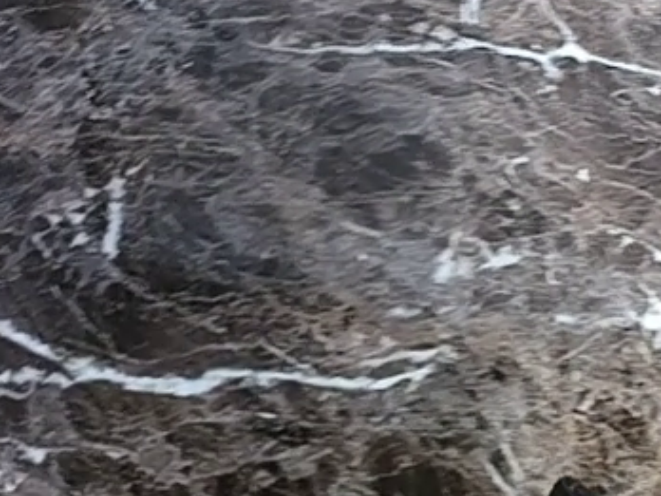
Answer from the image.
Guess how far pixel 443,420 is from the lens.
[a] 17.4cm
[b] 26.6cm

[b]

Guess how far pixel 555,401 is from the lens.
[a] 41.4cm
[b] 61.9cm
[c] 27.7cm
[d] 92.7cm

[c]

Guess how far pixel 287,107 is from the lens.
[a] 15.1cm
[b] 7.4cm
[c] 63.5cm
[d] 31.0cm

[d]

